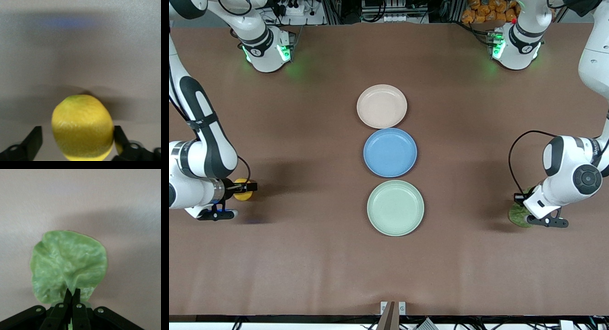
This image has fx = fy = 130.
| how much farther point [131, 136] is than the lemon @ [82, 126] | 0.06m |
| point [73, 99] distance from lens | 0.14m |
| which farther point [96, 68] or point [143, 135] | point [143, 135] |
